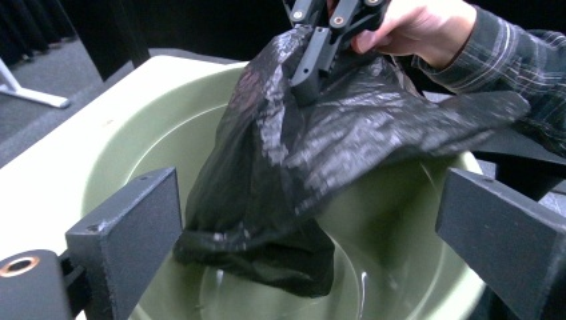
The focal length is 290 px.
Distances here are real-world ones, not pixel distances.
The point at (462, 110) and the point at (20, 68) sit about 2651 mm from each other.
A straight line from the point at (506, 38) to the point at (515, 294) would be 253 mm long.
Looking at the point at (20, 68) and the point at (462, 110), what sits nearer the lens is the point at (462, 110).
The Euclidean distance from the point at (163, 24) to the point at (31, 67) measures 1188 mm.
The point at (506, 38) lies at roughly 237 mm from the camera.
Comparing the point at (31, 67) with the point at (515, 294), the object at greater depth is the point at (31, 67).
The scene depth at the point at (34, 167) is 420 mm.
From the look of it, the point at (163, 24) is 1505 mm from the camera.
